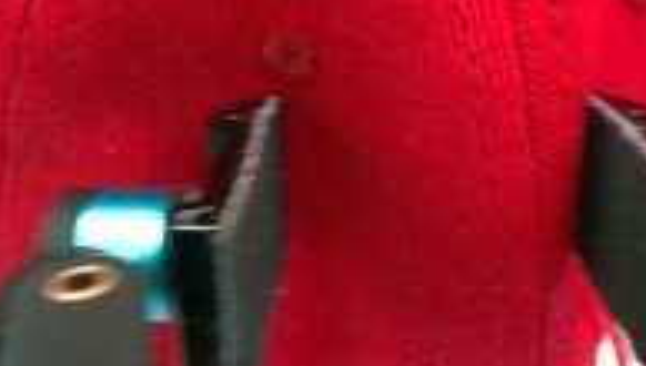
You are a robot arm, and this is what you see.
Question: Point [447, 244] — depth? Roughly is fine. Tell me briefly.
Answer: Looks like 12 cm.

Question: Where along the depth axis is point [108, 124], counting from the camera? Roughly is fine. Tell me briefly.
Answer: About 13 cm.

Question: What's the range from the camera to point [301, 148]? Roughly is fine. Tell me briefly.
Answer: Roughly 12 cm from the viewpoint.

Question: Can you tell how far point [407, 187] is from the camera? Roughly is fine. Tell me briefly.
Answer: Point [407, 187] sits about 12 cm away.

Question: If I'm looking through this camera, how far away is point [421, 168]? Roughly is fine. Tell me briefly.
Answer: Estimated at 12 cm.

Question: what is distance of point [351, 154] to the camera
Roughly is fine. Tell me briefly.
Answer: 12 cm, roughly.

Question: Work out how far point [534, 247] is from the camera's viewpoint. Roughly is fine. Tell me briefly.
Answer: 11 cm, roughly.

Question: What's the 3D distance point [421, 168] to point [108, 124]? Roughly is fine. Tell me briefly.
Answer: Approximately 5 cm.

